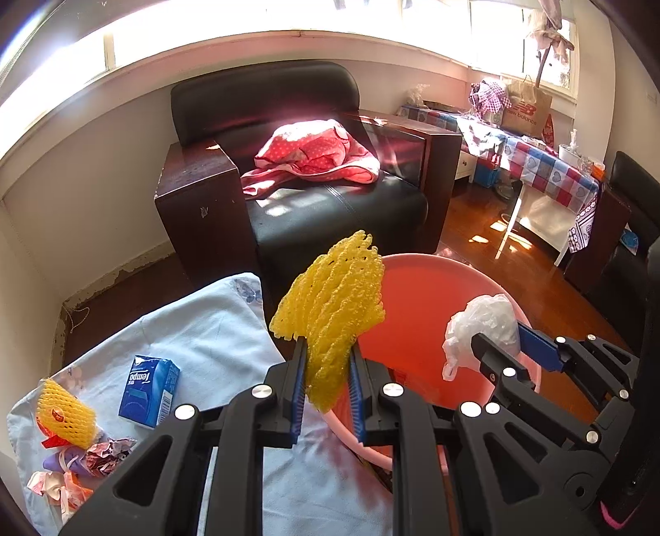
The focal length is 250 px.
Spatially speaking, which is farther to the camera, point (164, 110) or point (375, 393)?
point (164, 110)

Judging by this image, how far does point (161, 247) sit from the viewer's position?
110.6 cm

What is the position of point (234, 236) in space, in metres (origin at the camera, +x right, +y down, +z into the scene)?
(-0.201, -0.094, 0.524)

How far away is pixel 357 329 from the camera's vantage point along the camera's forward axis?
0.360 ft

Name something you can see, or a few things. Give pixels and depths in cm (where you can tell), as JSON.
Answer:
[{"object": "blue tissue pack", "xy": [149, 385], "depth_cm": 18.2}, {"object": "pink basin", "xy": [416, 305], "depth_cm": 30.5}, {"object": "flat yellow foam fruit net", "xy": [330, 305]}, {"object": "light blue tablecloth", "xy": [197, 329], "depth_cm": 25.7}]

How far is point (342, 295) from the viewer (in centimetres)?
11.4

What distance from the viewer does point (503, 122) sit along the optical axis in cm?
105.8

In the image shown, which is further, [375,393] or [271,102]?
[271,102]

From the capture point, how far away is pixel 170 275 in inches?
41.10

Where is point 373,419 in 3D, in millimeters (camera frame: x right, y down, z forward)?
(14, 43, 69)

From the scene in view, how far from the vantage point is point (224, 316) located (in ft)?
0.87

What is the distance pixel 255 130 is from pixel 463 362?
96.6cm

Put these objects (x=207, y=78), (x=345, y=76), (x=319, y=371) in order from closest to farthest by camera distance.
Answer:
(x=319, y=371) < (x=207, y=78) < (x=345, y=76)

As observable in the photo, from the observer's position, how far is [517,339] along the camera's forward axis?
0.13 metres

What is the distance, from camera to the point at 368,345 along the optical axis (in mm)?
342

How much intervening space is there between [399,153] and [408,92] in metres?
1.02

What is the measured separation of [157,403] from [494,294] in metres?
0.36

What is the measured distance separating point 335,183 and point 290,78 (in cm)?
53.5
